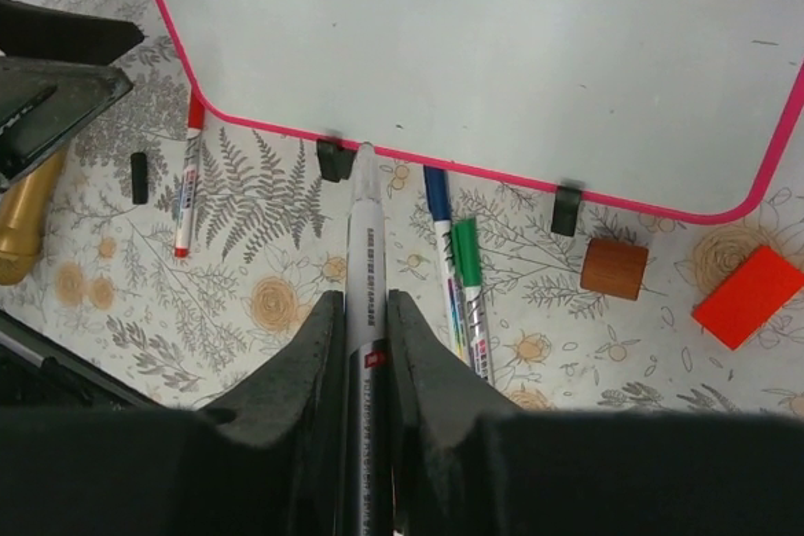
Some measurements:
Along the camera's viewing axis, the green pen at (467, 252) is 361 millimetres out.
